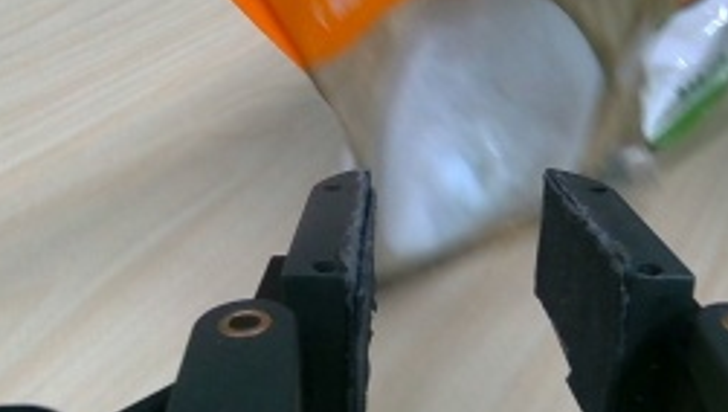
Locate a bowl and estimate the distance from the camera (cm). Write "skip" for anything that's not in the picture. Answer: skip
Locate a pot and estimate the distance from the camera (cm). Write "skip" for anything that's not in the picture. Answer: skip
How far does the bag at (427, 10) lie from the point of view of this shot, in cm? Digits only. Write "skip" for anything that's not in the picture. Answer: 15.0
